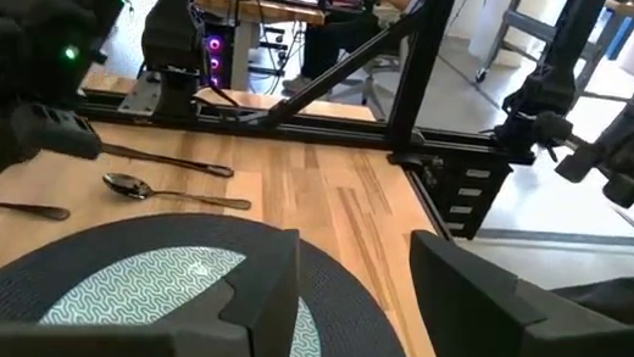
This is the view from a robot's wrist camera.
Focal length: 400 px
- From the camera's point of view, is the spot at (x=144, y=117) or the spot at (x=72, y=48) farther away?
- The spot at (x=144, y=117) lies farther out.
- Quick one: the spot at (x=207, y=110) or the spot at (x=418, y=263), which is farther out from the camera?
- It would be the spot at (x=207, y=110).
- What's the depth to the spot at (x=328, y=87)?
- The camera is 24.5 inches from the spot at (x=328, y=87).
